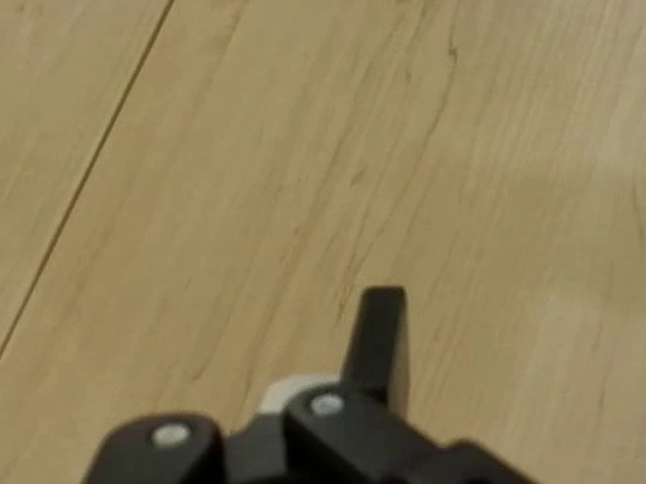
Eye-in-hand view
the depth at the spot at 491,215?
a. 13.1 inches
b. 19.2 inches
a
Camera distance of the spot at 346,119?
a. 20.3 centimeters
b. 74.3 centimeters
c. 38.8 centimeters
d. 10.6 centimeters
c
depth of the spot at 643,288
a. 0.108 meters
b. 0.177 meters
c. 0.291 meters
c
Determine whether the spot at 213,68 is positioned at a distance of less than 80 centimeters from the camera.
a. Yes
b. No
a
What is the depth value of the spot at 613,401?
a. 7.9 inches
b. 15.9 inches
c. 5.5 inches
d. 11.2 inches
d
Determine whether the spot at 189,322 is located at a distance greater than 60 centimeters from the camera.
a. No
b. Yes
a
